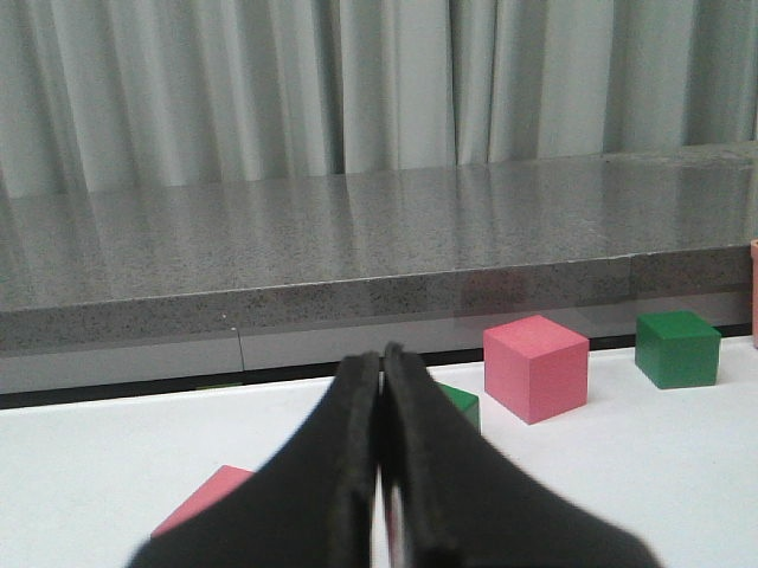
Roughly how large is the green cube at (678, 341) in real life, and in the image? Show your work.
True size ≈ 6.6 cm
Opposite edges: (678, 311), (678, 387)
Apparent size = 387 - 311 = 76 px
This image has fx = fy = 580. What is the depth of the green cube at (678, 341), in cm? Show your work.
Distance from the camera = focal length * true size / apparent size = 580 * 6.6 / 76 = 50.4 cm
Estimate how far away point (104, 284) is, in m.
0.57
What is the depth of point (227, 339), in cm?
54.9
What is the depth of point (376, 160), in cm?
115.6
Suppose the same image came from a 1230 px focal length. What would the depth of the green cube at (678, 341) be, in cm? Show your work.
Distance from the camera = focal length * true size / apparent size = 1230 * 6.6 / 76 = 106.8 cm
